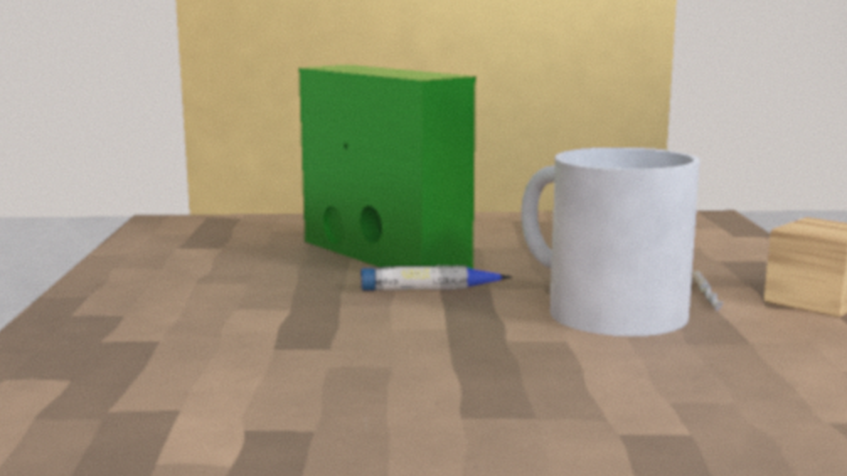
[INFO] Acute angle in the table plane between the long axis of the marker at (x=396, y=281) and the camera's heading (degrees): 86°
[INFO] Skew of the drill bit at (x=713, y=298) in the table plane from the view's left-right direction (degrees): 87°
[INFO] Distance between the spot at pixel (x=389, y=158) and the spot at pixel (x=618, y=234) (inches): 7.0 inches
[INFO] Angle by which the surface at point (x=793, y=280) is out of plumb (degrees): 0°
